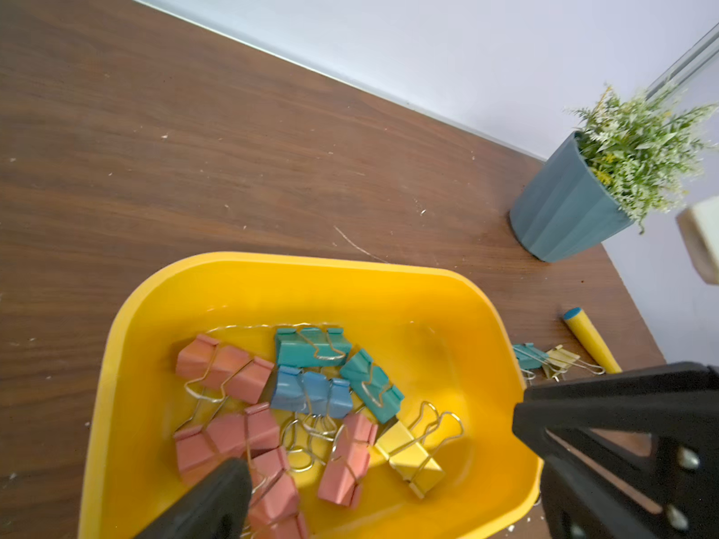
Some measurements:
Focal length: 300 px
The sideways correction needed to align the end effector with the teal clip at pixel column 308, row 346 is six centimetres to the left.
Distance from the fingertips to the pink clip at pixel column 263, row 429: twelve centimetres.
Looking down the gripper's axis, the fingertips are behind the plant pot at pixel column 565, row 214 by thirty-two centimetres.
